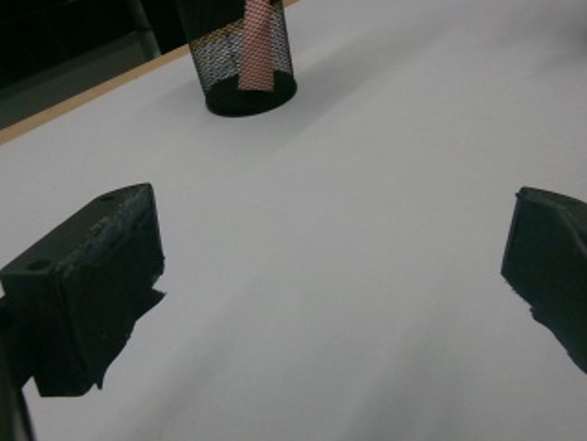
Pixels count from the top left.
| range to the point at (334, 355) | 159 millimeters |
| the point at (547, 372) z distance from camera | 139 millimeters |
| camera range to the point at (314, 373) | 155 millimeters |
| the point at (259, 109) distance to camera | 334 millimeters |
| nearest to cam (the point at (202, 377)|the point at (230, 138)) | the point at (202, 377) |
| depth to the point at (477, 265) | 181 millimeters |
